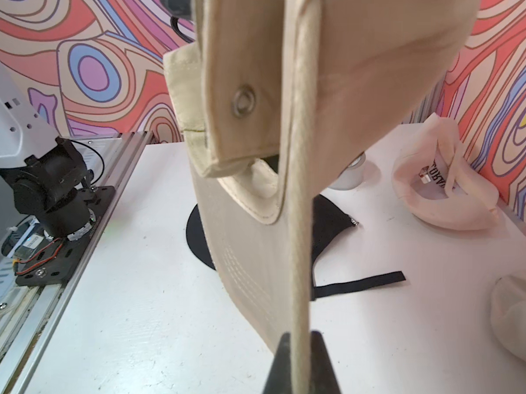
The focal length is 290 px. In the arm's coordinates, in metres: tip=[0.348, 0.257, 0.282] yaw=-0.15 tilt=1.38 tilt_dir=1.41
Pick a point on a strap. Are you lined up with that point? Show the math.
Strap: pixel (396, 276)
Going straight down, the gripper lands at: (306, 348)
Error right in the image ≈ 0.141 m
Error up in the image ≈ 0.213 m
Image right, in the arm's axes = (cos(yaw), sin(yaw)) = (cos(-0.15), sin(-0.15)) = (0.989, -0.149)
Image up, in the arm's axes = (-sin(yaw), cos(yaw)) = (0.149, 0.989)
Move = error right · image right + error up · image up = 0.141 · (0.989, -0.149) + 0.213 · (0.149, 0.989) = (0.171, 0.190) m
Target = tip + move = (0.348, 0.257) + (0.171, 0.190) = (0.519, 0.447) m
Length of the move = √(0.171² + 0.190²) = 0.256 m
Lined up (within 0.02 m)? 0.256 ≥ 0.02, so no
